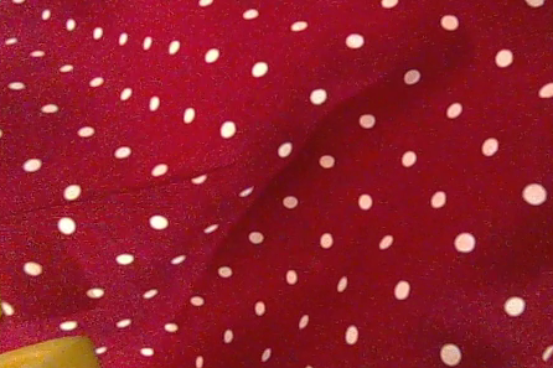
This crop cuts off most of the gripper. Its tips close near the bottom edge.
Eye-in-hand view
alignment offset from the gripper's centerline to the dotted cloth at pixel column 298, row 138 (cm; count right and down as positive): (-1.0, -2.9)
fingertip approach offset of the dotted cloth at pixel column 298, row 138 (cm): 4.3
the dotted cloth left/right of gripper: left
